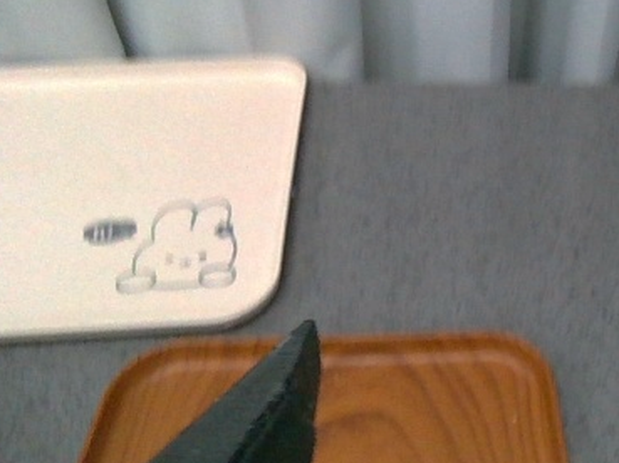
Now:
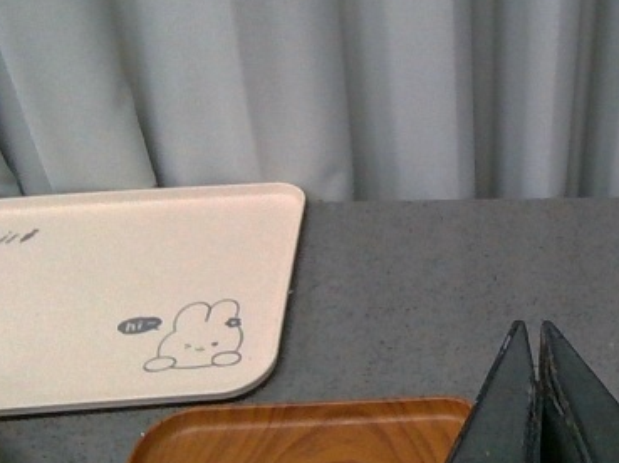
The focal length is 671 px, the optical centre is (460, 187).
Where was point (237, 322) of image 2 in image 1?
[229, 231]
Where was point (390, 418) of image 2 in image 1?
[423, 358]
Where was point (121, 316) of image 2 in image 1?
[87, 221]
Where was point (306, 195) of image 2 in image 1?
[307, 73]
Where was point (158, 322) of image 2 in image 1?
[132, 230]
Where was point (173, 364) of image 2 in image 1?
[152, 284]
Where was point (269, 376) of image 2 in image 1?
[271, 300]
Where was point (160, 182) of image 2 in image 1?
[128, 50]
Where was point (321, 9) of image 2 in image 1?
out of view
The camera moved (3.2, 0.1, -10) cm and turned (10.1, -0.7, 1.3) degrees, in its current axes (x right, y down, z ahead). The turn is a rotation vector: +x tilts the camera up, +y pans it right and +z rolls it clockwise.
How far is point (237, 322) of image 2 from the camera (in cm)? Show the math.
In image 1: (229, 231)
Lens distortion: small
Corrected for the turn = (229, 231) rotated by (-10.1, 0.7, -1.3) degrees = (234, 357)
Shift in y = 357 - 322 = 35 px
Pixels from centre = 357 - 187 = 170 px
Depth = (focal length * move down - pixels from centre * move ahead) / shift = (671 * 0.1 - 170 * (-10)) / 35 = (67.1 - (-1700)) / 35 = 1767.1 / 35 = 50.5 cm
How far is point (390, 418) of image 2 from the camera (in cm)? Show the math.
In image 1: (423, 358)
Lens distortion: small
Corrected for the turn = (423, 358) rotated by (-10.1, 0.7, -1.3) degrees = (435, 492)
Shift in y = 492 - 418 = 74 px
Pixels from centre = 492 - 187 = 305 px
Depth = (focal length * move down - pixels from centre * move ahead) / shift = (671 * 0.1 - 305 * (-10)) / 74 = (67.1 - (-3050)) / 74 = 3117.1 / 74 = 42.1 cm
